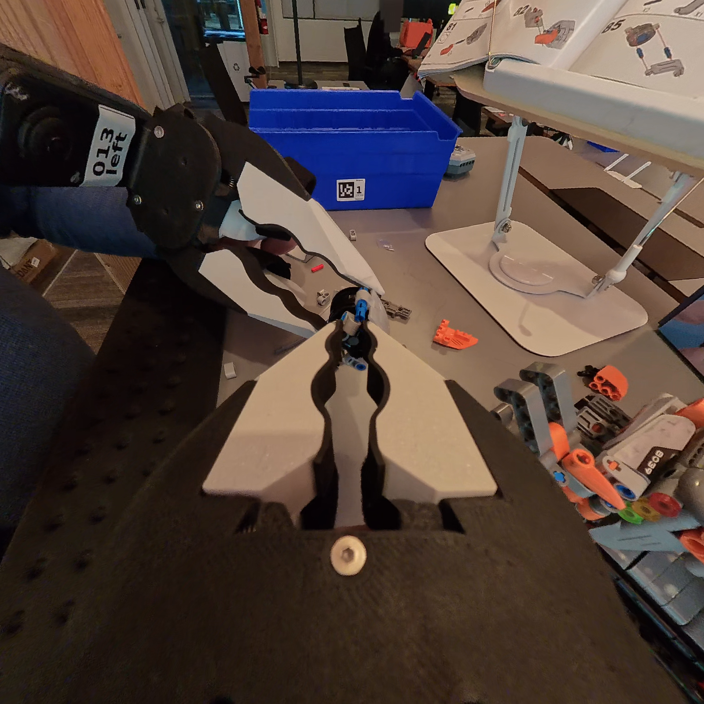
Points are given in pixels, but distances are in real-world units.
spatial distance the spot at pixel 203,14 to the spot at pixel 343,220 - 234.4 in
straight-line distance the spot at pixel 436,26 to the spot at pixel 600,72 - 247.6 in
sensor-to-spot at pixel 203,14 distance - 156.4 in
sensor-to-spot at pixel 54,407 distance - 8.0 in
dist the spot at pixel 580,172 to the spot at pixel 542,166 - 2.7 in
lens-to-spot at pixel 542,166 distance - 22.9 in
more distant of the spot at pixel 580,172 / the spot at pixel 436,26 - the spot at pixel 436,26
